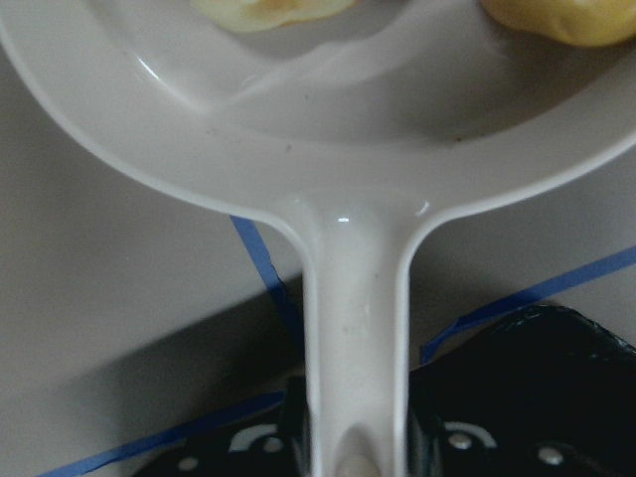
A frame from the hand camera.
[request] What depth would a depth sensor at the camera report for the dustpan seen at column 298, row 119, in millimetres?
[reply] I'd say 190 millimeters.
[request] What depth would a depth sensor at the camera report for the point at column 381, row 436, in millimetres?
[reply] I'd say 141 millimeters.
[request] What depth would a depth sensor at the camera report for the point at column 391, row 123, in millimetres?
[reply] I'd say 191 millimeters.
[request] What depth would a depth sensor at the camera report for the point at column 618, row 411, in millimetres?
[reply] I'd say 190 millimeters.
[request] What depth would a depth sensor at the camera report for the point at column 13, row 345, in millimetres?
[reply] I'd say 254 millimeters.
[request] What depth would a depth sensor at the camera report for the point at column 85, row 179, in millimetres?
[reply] I'd say 229 millimeters.
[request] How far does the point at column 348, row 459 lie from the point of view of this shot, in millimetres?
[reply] Estimated at 142 millimeters.
